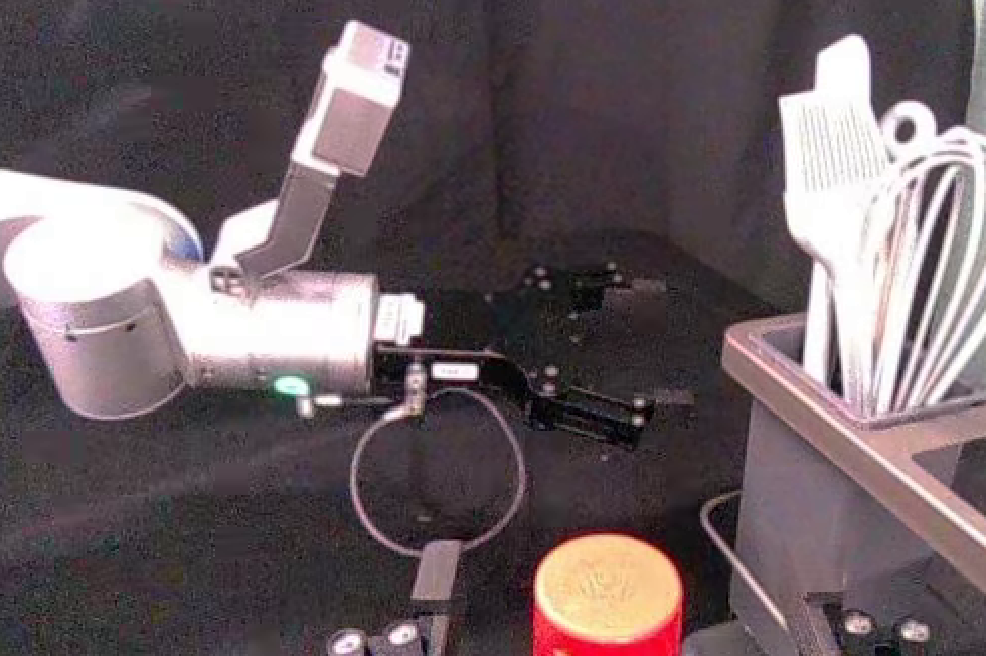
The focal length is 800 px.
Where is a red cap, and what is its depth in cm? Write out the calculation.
Pixel: (606, 590)
Endpoints: (534, 629), (681, 629)
Apparent size = 681 - 534 = 147 px
Physical size ~ 2.8 cm
Distance from the camera = focal length * physical size / apparent size = 800 * 2.8 / 147 = 15.2 cm
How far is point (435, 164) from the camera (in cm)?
77.3
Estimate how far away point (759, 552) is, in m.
0.289
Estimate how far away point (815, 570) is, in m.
0.258
